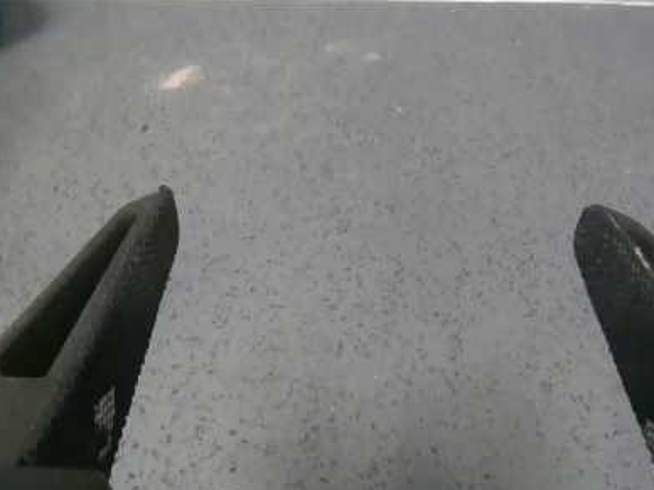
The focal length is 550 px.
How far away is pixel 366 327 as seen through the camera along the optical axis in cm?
30.2

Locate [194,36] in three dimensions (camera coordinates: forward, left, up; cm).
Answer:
(55.0, 13.3, 21.1)

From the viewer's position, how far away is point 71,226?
361 mm

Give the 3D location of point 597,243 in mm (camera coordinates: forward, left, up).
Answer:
(114, -57, 0)

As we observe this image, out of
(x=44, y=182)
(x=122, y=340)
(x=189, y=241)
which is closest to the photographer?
(x=122, y=340)

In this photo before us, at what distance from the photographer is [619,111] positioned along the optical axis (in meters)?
0.444

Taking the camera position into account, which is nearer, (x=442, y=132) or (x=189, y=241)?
(x=189, y=241)

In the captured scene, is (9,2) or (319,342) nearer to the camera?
(319,342)

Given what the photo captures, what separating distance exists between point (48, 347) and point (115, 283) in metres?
0.014

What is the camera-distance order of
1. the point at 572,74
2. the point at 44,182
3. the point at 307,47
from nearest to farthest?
the point at 44,182
the point at 572,74
the point at 307,47

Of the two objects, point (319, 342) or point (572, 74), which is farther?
point (572, 74)

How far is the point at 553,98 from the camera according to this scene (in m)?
0.460

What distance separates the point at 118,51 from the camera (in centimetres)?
53.2

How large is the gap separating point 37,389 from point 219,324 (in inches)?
9.23

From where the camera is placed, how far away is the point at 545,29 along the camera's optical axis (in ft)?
1.814

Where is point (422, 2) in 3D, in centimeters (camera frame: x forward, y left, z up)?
(60.0, -10.5, 26.8)

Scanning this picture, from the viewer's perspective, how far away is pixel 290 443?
0.840 ft

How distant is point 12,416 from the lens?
0.225 feet

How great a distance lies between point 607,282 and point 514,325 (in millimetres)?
201

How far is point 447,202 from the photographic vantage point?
0.372 metres

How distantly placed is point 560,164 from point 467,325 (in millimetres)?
170

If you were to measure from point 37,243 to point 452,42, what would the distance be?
1.347ft
